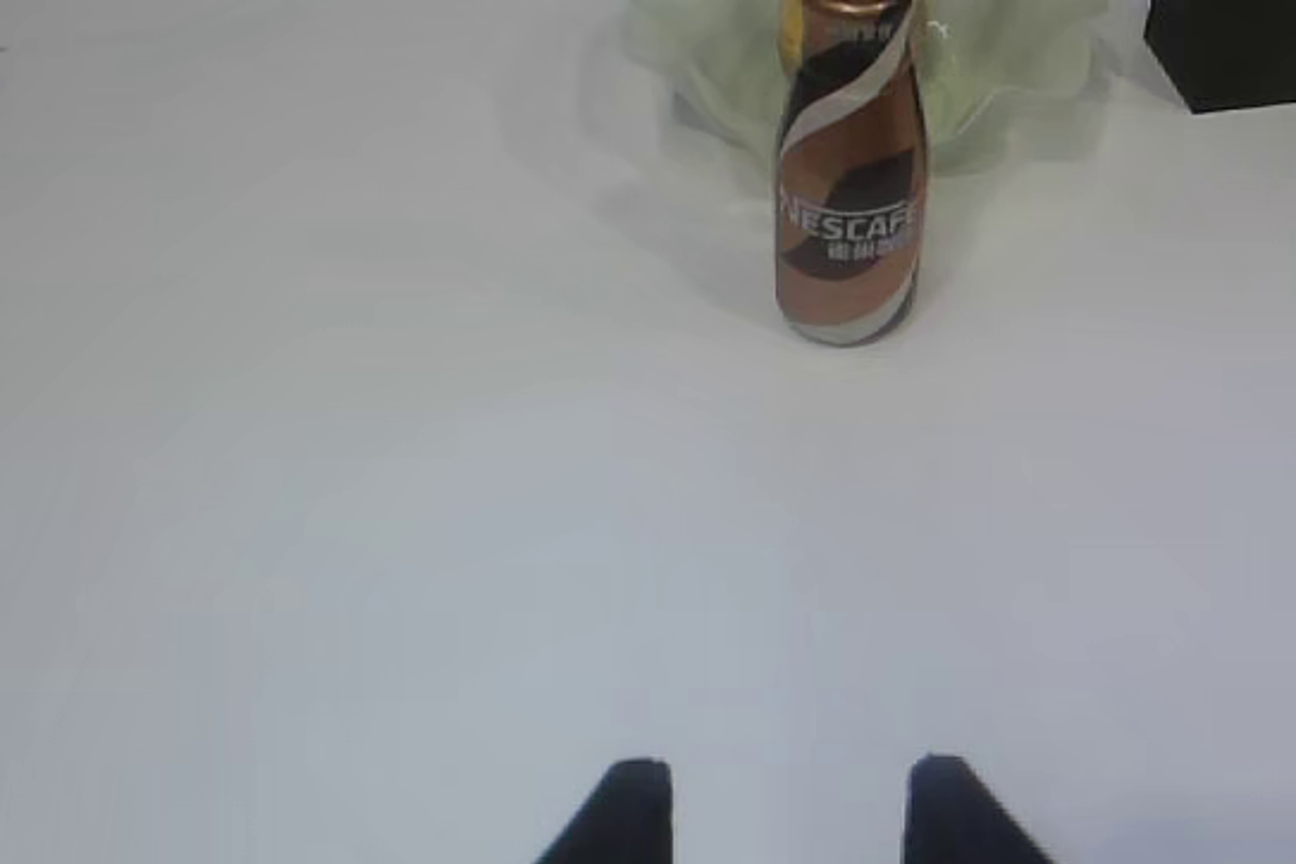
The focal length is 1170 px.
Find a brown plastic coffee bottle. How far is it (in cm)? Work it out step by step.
Position in the image: (850, 168)
Endpoints: (776, 173), (927, 173)
Span in pixels = 927 - 776 = 151 px
Physical span ≈ 5.4 cm
Depth = focal length × physical span / span in pixels = 1170 × 5.4 / 151 = 41.8 cm
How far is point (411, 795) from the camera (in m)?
0.357
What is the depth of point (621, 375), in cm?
46.4
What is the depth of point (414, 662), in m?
0.385
